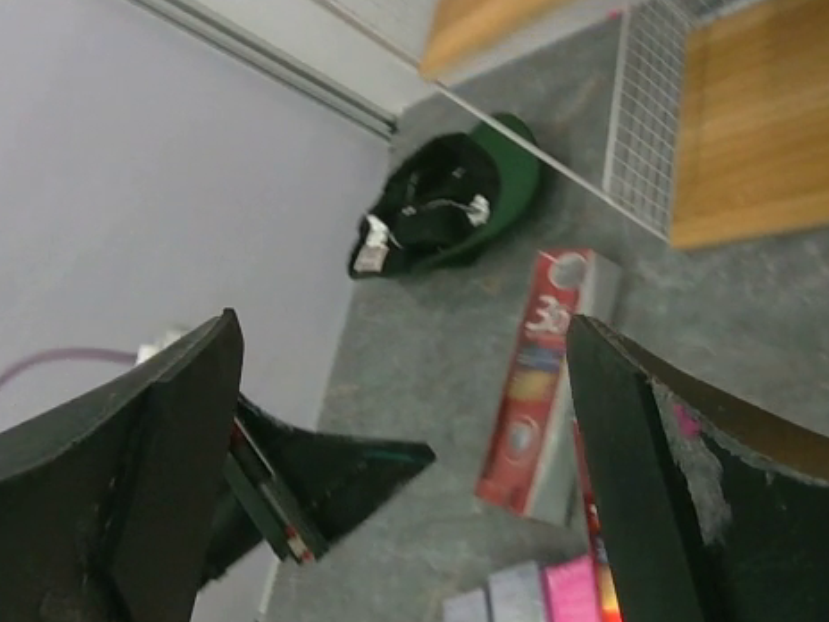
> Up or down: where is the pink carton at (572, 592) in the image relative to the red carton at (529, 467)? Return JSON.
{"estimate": "down"}
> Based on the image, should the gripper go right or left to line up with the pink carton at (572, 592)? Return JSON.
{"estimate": "right"}
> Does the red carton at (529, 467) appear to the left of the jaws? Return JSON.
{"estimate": false}
